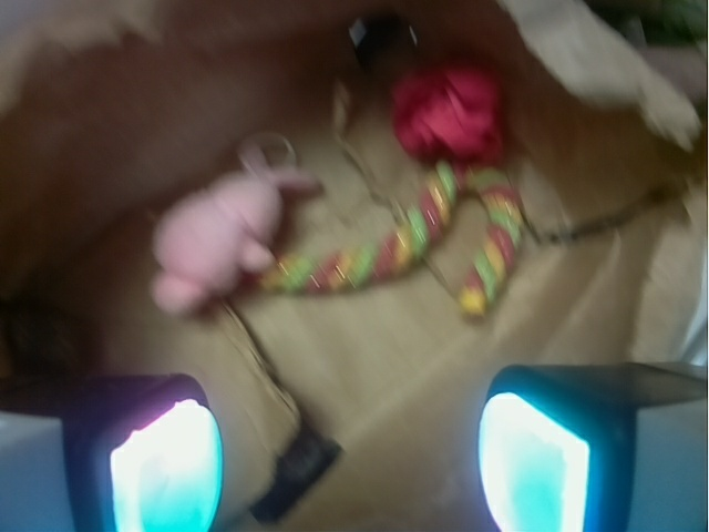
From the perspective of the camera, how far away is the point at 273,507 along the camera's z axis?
17.8 cm

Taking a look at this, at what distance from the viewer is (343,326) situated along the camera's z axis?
20.7 cm

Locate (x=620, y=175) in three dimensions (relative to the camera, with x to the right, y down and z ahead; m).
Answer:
(0.119, -0.040, 0.144)

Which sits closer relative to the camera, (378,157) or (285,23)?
(285,23)

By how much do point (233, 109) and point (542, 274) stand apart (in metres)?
0.194

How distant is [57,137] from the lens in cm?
14.4

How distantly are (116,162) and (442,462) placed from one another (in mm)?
224

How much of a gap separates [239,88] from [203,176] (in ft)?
0.182

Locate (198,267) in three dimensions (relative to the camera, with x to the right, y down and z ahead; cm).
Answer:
(-6.6, -0.2, 17.5)

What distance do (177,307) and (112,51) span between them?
114 millimetres

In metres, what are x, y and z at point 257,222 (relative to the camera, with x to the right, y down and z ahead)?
(-0.040, -0.025, 0.185)

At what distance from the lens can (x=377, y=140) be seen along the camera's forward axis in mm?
222

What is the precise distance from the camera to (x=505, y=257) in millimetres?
197

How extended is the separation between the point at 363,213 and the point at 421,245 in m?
0.044

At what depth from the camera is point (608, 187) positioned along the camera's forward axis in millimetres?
154

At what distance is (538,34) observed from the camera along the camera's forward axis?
0.394 feet

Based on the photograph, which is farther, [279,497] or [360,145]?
[360,145]

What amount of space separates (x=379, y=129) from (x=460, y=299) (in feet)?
0.371

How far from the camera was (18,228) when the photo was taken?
0.540ft

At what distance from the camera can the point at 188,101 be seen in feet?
0.605
